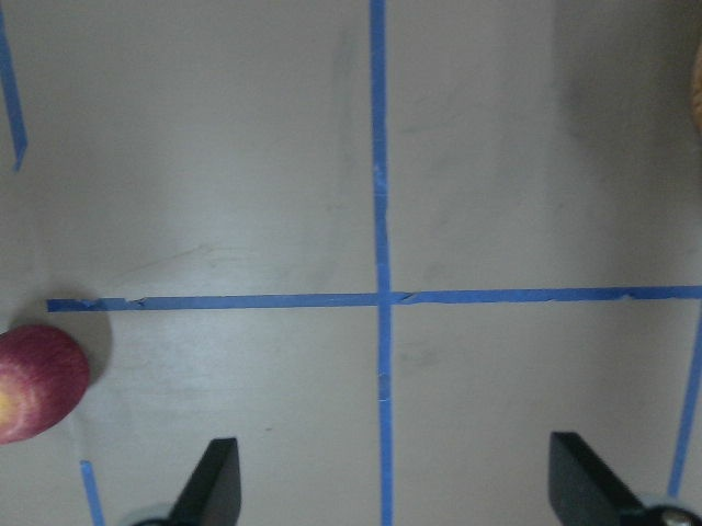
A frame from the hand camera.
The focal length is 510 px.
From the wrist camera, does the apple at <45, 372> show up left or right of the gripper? left
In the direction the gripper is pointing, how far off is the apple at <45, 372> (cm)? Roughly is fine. 18
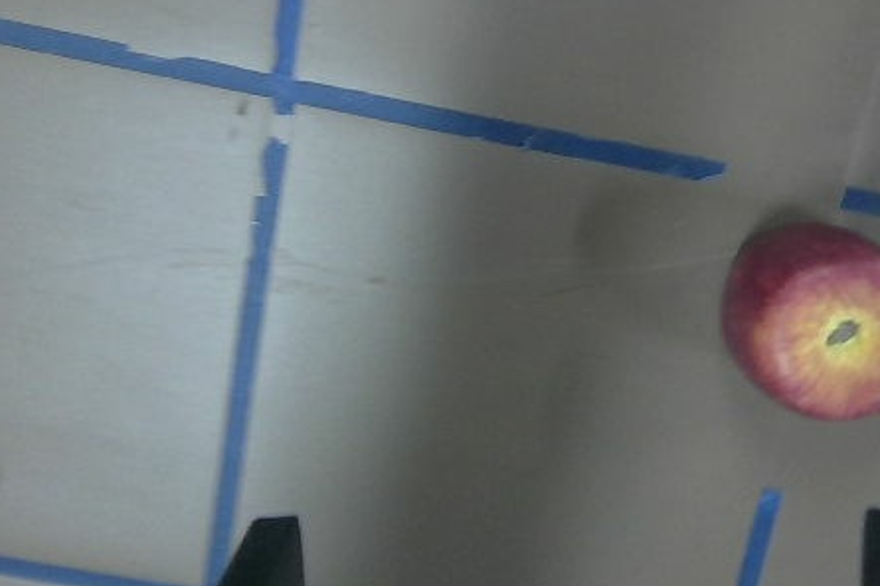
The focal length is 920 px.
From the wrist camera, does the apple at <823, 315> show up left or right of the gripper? right
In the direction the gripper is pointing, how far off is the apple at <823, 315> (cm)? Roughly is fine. 17
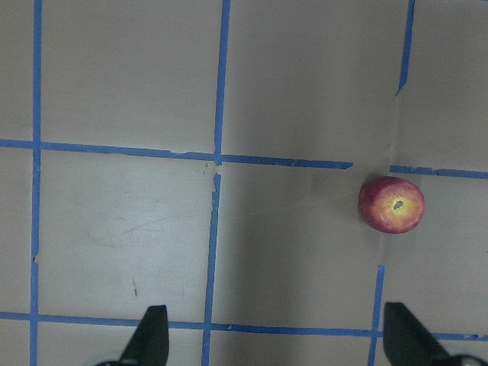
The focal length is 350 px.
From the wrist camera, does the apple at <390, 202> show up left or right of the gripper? right
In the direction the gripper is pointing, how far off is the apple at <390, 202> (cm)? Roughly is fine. 27
